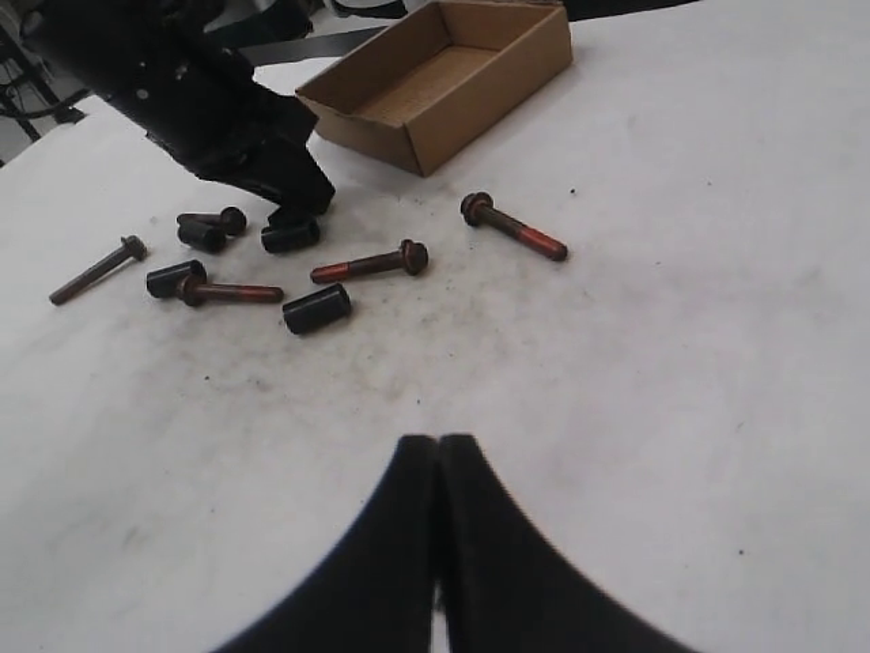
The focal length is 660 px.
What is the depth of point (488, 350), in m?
0.313
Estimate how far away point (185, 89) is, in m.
0.363
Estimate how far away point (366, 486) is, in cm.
28.0
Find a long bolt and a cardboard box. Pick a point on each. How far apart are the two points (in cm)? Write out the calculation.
Long bolt: at (131, 248), depth ≈ 47.2 cm
Cardboard box: at (422, 89), depth ≈ 53.6 cm
Offset across the image ≈ 24.3 cm
Depth offset = 53.6 - 47.2 = 6.4 cm
Distance = √(offset across the image² + depth offset²) = √(24.3² + 6.4²) = 25.1 cm
